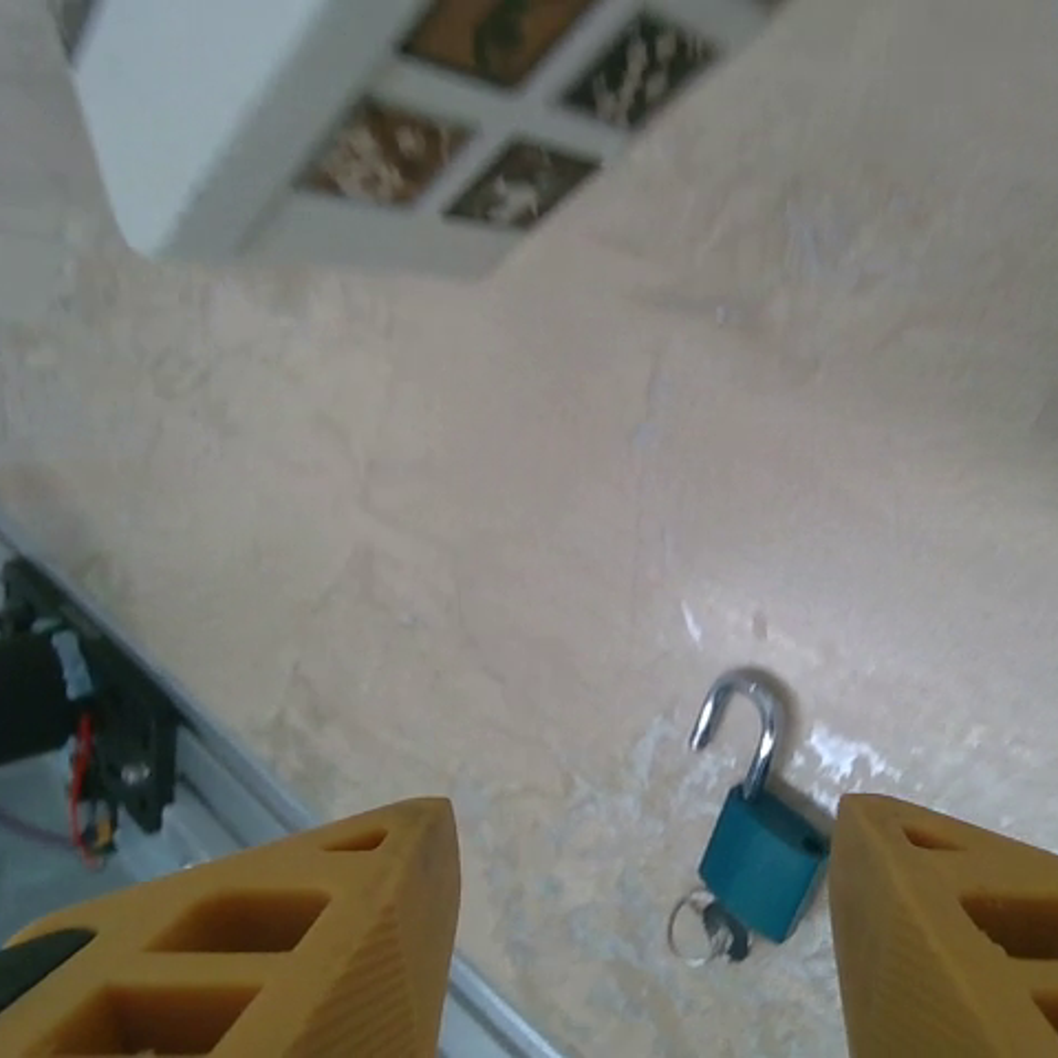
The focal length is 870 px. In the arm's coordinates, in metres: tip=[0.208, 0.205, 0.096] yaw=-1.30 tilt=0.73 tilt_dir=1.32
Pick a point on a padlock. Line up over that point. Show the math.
Padlock: pixel (765, 858)
Where the gripper would land: (940, 655)
Error right in the picture ≈ -0.031 m
Error up in the picture ≈ -0.047 m
Picture right, in the arm's axes = (cos(yaw), sin(yaw)) = (cos(-1.30), sin(-1.30)) = (0.267, -0.964)
Picture up, in the arm's axes = (-sin(yaw), cos(yaw)) = (0.964, 0.267)
Move = error right * picture right + error up * picture up = -0.031 * (0.267, -0.964) + (-0.047) * (0.964, 0.267) = (-0.054, 0.017) m
Goal = tip + move = (0.208, 0.205) + (-0.054, 0.017) = (0.154, 0.222) m
Distance to move = sqrt((-0.054)^2 + 0.017^2) = 0.057 m
Lined up before moving (within 0.02 m)? 0.057 >= 0.02, so no
